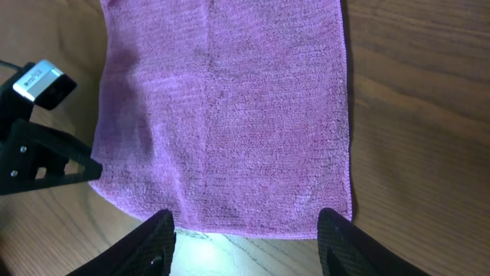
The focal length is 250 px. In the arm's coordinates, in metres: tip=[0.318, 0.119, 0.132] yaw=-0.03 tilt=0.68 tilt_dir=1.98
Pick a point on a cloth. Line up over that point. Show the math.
Cloth: pixel (222, 142)
Where the gripper would land: (292, 202)
Error right in the picture: about -0.071 m
Error up in the picture: about 0.058 m
Picture right, in the arm's axes = (cos(yaw), sin(yaw)) = (cos(-0.03), sin(-0.03)) = (1.000, -0.030)
Picture up, in the arm's axes = (-sin(yaw), cos(yaw)) = (0.030, 1.000)
Move = error right * picture right + error up * picture up = -0.071 * (1.000, -0.030) + 0.058 * (0.030, 1.000) = (-0.069, 0.060) m
New position = tip + move = (0.318, 0.119) + (-0.069, 0.060) = (0.249, 0.179) m
Distance to move = sqrt((-0.069)^2 + 0.060^2) = 0.091 m
Lined up to begin with (within 0.02 m)? 0.091 >= 0.02, so no
